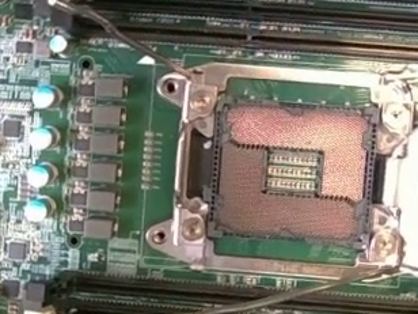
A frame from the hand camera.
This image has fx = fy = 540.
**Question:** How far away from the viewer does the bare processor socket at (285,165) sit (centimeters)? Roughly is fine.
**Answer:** ~20 cm.

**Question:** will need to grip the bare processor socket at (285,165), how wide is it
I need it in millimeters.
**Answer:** ~57 mm.

